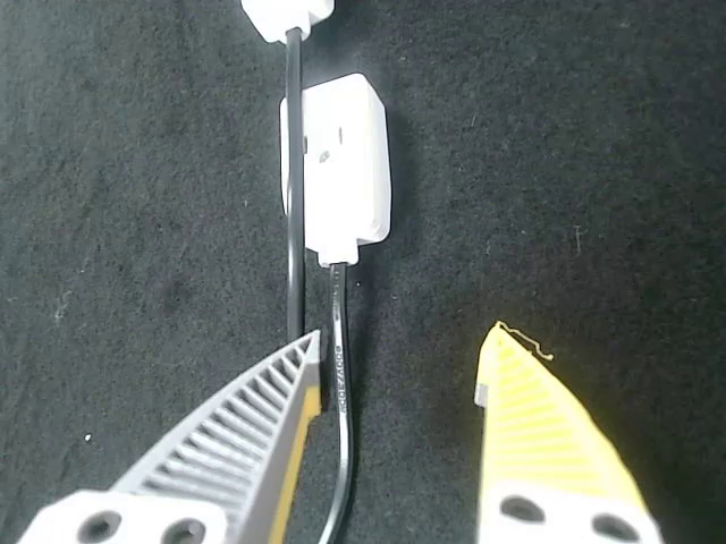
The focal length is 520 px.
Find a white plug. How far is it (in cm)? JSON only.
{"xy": [344, 113], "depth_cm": 15.2}
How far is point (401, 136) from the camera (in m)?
0.17
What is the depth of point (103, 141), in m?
0.22
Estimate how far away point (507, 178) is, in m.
0.15
